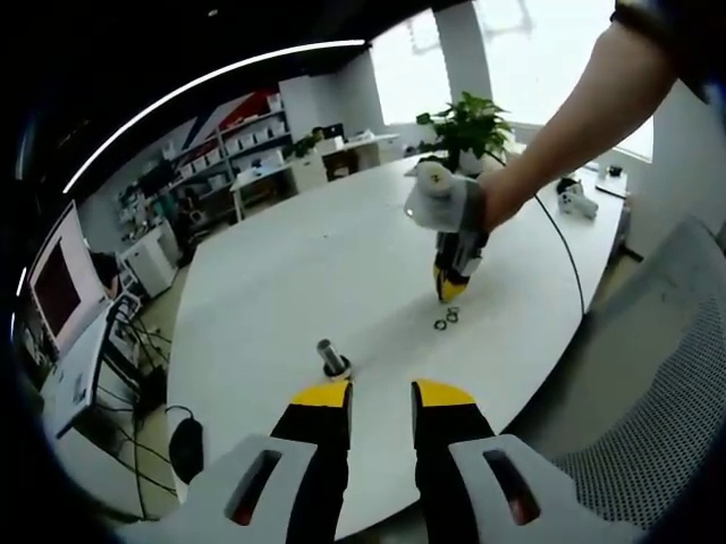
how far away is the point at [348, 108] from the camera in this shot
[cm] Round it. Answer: It's about 413 cm away.
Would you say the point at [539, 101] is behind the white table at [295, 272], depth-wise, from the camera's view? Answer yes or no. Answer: yes
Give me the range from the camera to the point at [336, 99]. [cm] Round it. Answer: Roughly 415 cm.
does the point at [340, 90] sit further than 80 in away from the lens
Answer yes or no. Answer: yes
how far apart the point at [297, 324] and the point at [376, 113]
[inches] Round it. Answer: Approximately 175 in.
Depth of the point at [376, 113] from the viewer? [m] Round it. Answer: It's about 3.65 m away.
